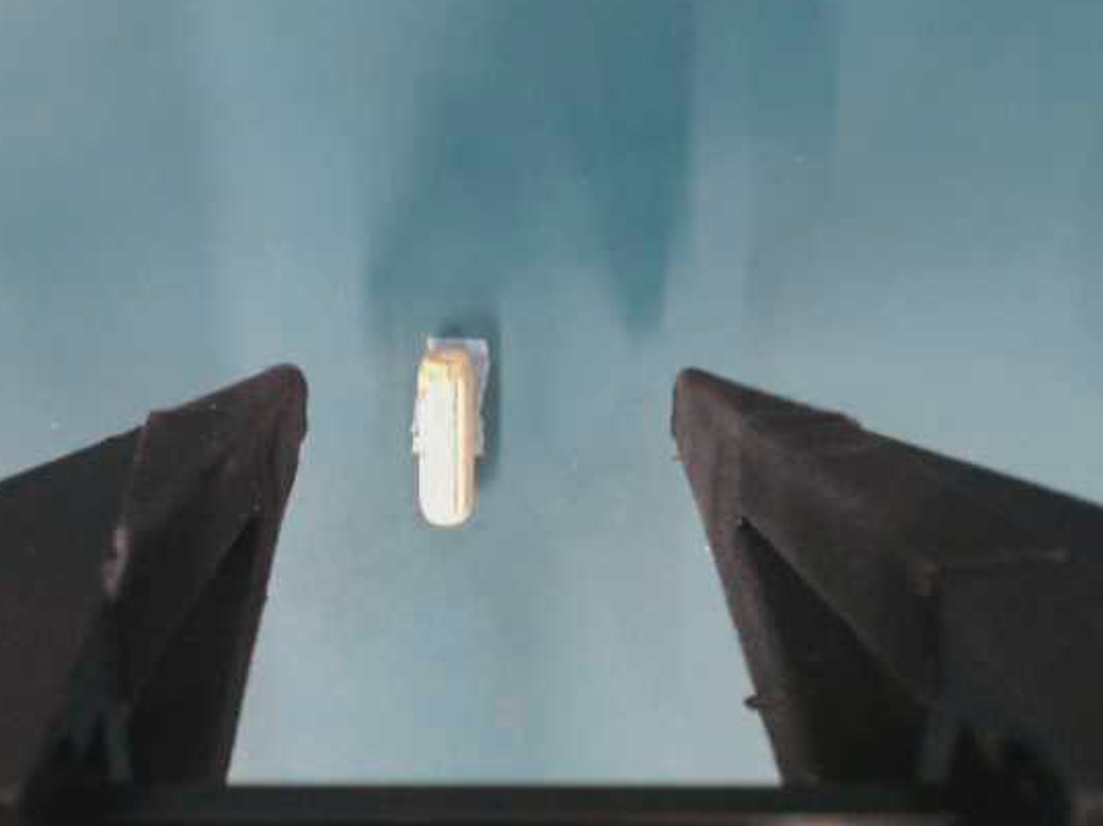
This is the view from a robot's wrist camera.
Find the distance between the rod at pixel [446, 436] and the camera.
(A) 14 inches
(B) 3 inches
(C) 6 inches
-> (C)
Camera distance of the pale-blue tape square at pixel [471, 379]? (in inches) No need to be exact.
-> 6 inches.
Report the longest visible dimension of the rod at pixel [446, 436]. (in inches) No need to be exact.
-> 1 inch.
